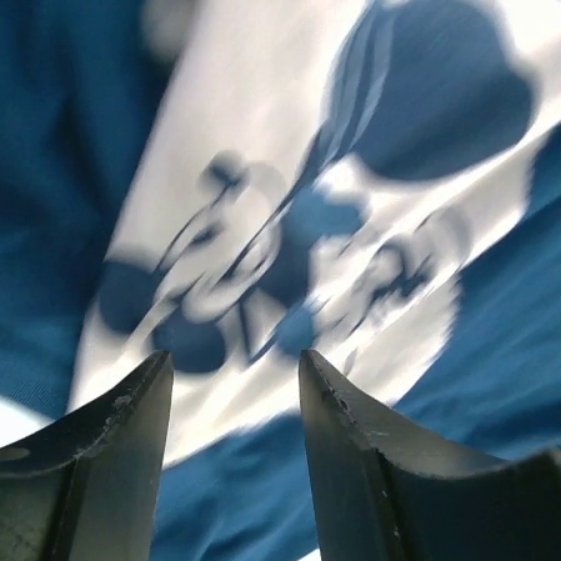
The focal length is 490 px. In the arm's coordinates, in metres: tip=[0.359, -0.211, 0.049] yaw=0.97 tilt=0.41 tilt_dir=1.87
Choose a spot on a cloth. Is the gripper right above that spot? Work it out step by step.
Cloth: at (382, 184)
Going straight down, the gripper lands at: (210, 314)
Gap right in the picture ≈ 0.062 m
Gap up in the picture ≈ 0.041 m
Picture right, in the arm's axes = (cos(yaw), sin(yaw)) = (cos(0.97), sin(0.97)) = (0.565, 0.825)
Picture up, in the arm's axes = (-sin(yaw), cos(yaw)) = (-0.825, 0.565)
Move = gap right × picture right + gap up × picture up = 0.062 × (0.565, 0.825) + 0.041 × (-0.825, 0.565) = (0.001, 0.074) m
Target = tip + move = (0.359, -0.211) + (0.001, 0.074) = (0.360, -0.137) m
Length of the move = √(0.001² + 0.074²) = 0.074 m
Lined up (within 0.02 m)? 0.074 ≥ 0.02, so no
